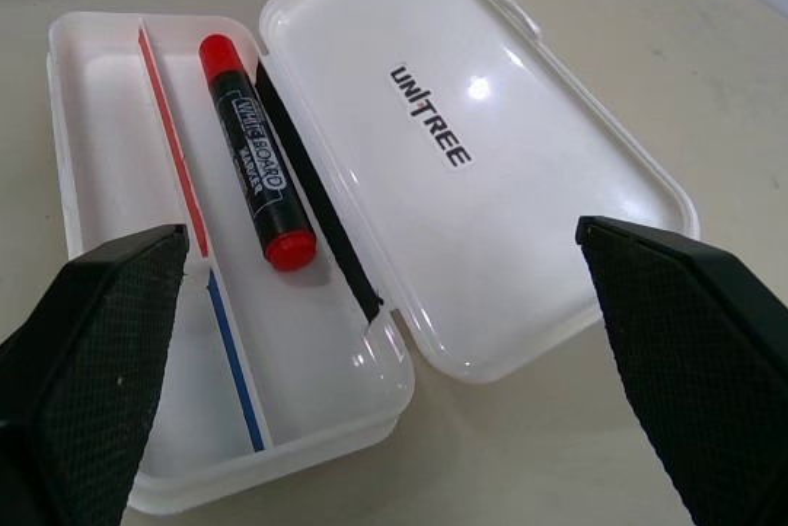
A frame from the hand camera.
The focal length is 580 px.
If this photo were flipped left-to-right, would the lid be to the left or right of the red cap at pixel (292, 251)?
A. left B. right
Answer: A.
Which of the red cap at pixel (292, 251) or the lid has the larger y coordinate if y increases upward in the image?
A. the lid B. the red cap
Answer: A.
If you traced a finger across the picture starting from its right side, would it hit the lid after the red cap at pixel (292, 251)?
A. yes B. no
Answer: B.
